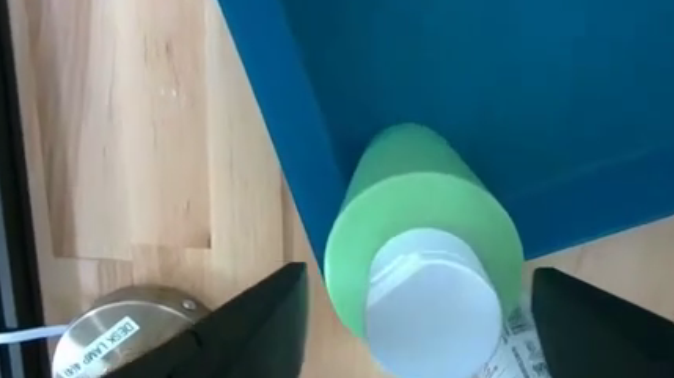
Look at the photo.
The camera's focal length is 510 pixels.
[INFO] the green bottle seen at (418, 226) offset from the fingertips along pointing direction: 0.5 inches.
